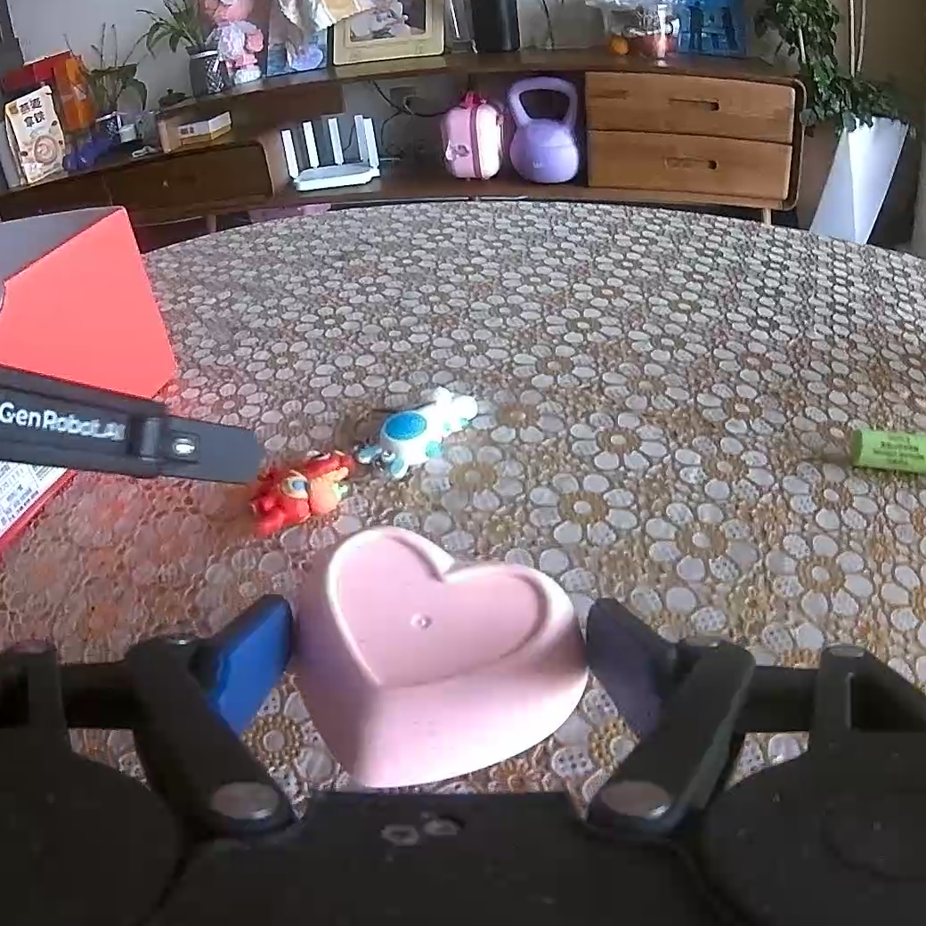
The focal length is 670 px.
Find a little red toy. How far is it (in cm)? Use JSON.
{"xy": [305, 491], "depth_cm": 26.3}
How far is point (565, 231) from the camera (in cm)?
47.9
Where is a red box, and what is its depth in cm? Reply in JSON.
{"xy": [48, 295], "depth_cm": 27.5}
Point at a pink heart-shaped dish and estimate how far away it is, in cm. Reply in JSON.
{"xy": [434, 669], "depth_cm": 11.3}
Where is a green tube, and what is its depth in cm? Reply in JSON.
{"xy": [884, 451], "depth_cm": 24.3}
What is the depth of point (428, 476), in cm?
28.4
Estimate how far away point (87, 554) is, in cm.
26.6
